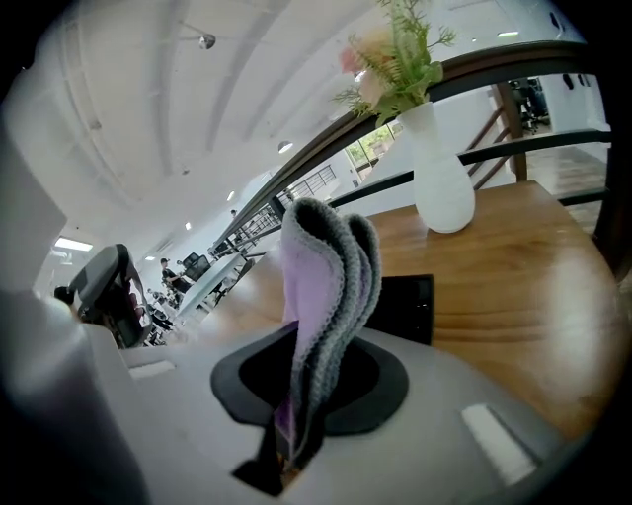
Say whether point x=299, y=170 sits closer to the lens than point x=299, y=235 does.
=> No.
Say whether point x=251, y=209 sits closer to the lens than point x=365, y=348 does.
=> No.
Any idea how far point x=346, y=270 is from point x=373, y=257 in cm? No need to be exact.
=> 2
